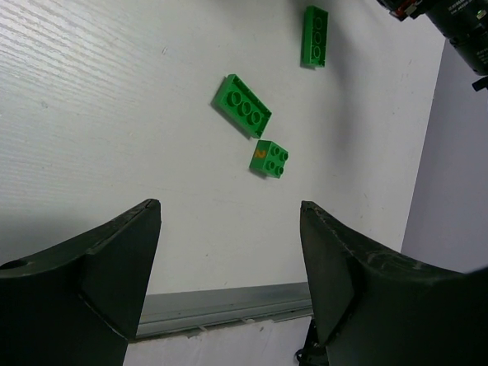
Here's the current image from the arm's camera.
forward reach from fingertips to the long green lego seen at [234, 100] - 0.167 m.
